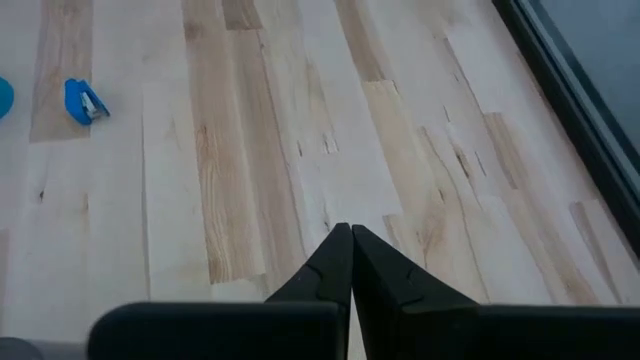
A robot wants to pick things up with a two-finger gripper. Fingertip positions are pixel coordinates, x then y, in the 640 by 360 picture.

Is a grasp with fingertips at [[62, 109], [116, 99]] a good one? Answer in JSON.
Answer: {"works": true}

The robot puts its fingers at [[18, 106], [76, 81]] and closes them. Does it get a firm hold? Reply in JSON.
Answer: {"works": false, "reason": "slips"}

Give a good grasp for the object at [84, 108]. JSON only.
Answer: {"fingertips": [[57, 118], [110, 92]]}

